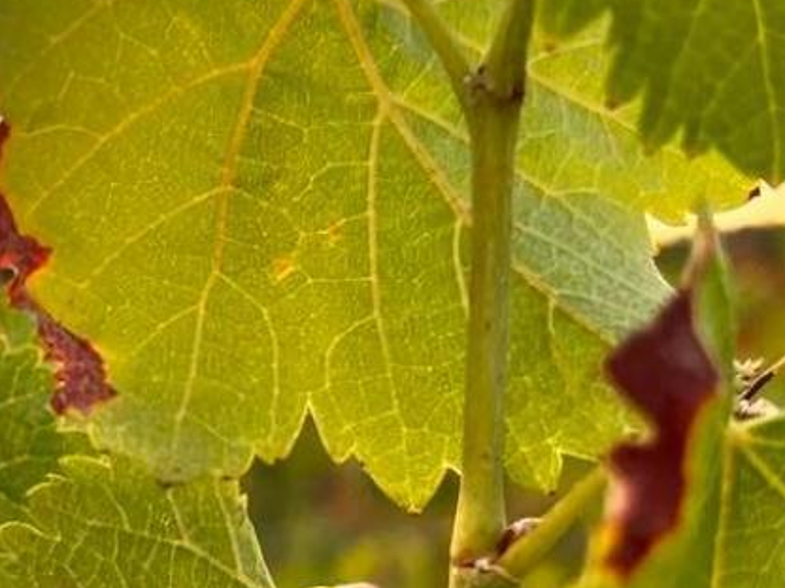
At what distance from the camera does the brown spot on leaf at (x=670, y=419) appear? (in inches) The depth is 25.0 inches.
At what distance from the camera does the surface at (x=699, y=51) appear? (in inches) The depth is 27.7 inches.
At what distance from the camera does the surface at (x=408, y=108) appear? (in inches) The depth is 30.7 inches.
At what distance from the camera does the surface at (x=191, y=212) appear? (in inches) The depth is 30.6 inches.
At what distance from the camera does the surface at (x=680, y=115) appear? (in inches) The depth is 27.8 inches.
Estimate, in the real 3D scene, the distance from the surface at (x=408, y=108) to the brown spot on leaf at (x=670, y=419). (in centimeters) About 16.1 centimeters.
